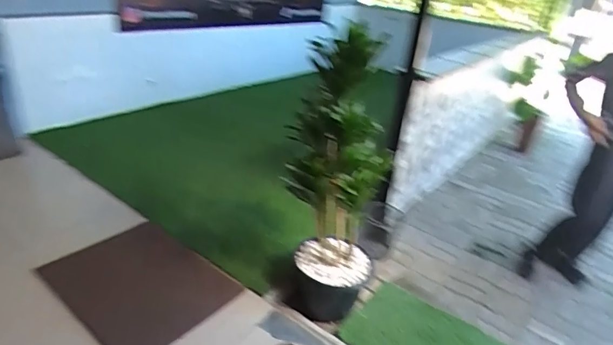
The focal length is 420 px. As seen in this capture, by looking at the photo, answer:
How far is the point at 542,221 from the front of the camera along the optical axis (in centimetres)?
250.4

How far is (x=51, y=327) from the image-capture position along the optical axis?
5.619 feet

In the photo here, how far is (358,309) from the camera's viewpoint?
201.9 cm

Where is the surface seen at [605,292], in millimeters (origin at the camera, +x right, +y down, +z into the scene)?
(1583, 634, 2227)

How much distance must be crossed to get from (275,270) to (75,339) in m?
0.845

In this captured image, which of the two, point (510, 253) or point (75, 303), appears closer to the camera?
point (75, 303)

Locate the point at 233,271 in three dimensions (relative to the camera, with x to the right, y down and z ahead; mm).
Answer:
(-344, 467, 1991)

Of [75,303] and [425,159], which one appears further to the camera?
[425,159]

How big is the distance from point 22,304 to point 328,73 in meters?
1.615

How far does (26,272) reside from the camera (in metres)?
1.877

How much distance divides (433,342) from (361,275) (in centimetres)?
43.7

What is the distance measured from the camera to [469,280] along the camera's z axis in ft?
7.549

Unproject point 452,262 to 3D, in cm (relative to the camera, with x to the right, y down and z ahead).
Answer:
(83.2, 51.4, 240.2)

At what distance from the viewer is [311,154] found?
5.658 ft

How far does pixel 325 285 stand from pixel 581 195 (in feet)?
4.535

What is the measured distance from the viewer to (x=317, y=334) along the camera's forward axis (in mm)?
1850

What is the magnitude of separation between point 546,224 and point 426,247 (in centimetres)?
72.7

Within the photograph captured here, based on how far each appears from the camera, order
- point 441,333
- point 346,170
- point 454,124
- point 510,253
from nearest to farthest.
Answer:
1. point 346,170
2. point 441,333
3. point 510,253
4. point 454,124

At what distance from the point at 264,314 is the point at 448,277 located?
3.636 feet

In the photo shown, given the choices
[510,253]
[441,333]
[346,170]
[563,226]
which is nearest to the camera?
[346,170]

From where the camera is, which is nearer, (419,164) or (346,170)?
(346,170)

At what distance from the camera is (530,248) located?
2412 mm

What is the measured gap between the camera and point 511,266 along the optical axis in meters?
2.373
